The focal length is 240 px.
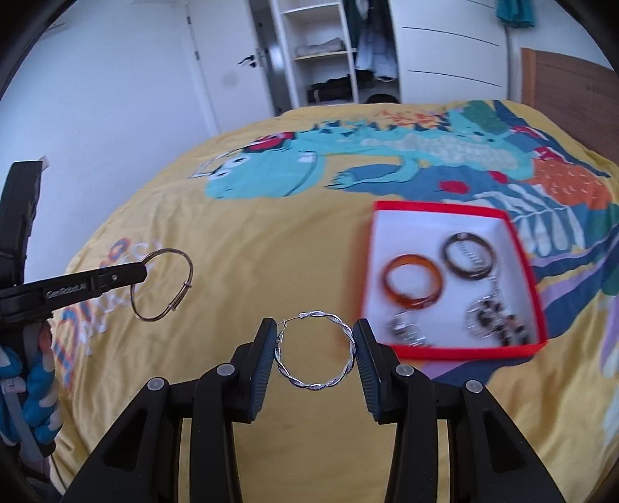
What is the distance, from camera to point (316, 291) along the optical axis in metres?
0.284

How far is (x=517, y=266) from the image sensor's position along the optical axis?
0.223 m

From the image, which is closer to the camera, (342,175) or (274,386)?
(274,386)

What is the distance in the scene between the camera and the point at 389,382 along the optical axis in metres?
0.072

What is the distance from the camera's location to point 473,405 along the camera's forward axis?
5.4cm

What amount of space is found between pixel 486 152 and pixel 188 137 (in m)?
2.311

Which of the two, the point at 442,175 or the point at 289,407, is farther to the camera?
the point at 442,175

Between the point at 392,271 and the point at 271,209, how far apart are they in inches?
9.75

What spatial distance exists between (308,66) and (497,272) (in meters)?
1.831

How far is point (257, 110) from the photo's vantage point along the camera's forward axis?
161.3cm

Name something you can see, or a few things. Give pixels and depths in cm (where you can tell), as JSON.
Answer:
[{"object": "dark ring", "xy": [468, 255]}, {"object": "twisted silver hoop", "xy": [313, 356]}, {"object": "yellow bedspread", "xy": [271, 232], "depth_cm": 37.2}, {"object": "red box", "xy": [457, 352], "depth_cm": 17.8}, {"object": "amber ring", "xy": [412, 283]}]

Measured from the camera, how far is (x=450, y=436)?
0.181 ft

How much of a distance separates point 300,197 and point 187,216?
0.867 feet

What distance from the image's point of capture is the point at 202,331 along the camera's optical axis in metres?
0.270

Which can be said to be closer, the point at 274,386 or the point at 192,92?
the point at 274,386

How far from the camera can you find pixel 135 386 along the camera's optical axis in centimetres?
21.4

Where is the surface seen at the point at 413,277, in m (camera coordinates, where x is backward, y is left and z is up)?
(-0.270, -0.118, -0.016)

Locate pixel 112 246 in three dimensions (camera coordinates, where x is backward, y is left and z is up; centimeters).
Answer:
(-47.9, 55.6, 4.9)
